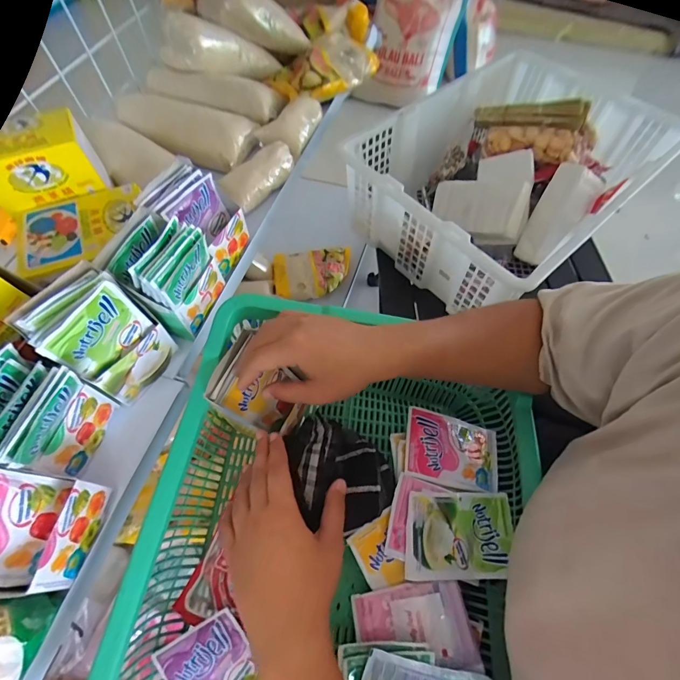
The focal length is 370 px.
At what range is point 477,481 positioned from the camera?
0.405 m

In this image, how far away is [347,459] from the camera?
39.4 cm

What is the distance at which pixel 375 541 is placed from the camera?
0.369m

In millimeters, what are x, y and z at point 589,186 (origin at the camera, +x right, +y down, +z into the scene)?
(394, -242, 583)

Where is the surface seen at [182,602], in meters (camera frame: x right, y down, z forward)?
(-0.150, 0.251, 0.354)

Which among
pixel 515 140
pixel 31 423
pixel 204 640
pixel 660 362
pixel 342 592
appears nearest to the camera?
pixel 660 362

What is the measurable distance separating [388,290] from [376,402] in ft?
0.951

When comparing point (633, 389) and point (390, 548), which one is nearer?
point (633, 389)

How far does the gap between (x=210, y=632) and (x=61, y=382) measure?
253mm

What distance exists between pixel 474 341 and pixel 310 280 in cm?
67.3

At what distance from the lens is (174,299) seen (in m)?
0.376

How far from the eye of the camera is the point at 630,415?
237 mm

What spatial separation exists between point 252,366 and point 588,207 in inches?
23.68

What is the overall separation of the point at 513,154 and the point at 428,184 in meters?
0.163

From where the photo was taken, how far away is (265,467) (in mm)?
321

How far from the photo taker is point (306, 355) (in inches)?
11.76

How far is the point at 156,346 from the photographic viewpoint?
15.38 inches

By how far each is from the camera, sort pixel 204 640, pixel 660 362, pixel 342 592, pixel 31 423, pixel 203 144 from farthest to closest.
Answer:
pixel 203 144, pixel 342 592, pixel 204 640, pixel 31 423, pixel 660 362

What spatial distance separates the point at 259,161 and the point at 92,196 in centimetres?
22.0

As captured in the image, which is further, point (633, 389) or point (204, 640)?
point (204, 640)

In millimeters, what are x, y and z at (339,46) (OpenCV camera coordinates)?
(-1, -549, 690)

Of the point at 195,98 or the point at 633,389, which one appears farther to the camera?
the point at 195,98

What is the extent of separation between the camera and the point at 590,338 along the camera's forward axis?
0.284 m
